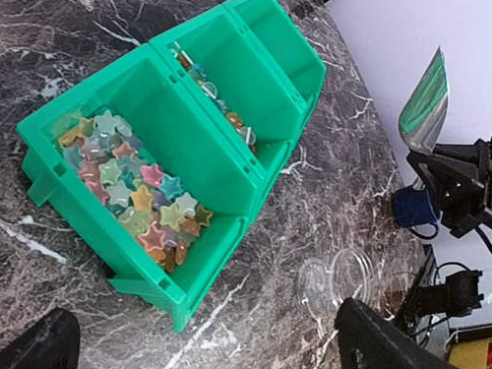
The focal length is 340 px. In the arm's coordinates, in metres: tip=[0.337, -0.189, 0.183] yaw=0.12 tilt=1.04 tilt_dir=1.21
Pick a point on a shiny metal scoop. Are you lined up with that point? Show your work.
Shiny metal scoop: pixel (422, 116)
Going straight down, the gripper lands at: (63, 306)
Error right in the picture ~ 0.236 m
Error up in the picture ~ 0.150 m
Picture right, in the arm's axes = (cos(yaw), sin(yaw)) = (cos(0.12), sin(0.12)) = (0.993, 0.120)
Picture up, in the arm's axes = (-sin(yaw), cos(yaw)) = (-0.120, 0.993)
Move = error right * picture right + error up * picture up = 0.236 * (0.993, 0.120) + 0.150 * (-0.120, 0.993) = (0.216, 0.177) m
Target = tip + move = (0.337, -0.189) + (0.216, 0.177) = (0.553, -0.012) m
Distance to move = sqrt(0.216**2 + 0.177**2) = 0.279 m
Lined up (within 0.02 m)? 0.279 >= 0.02, so no
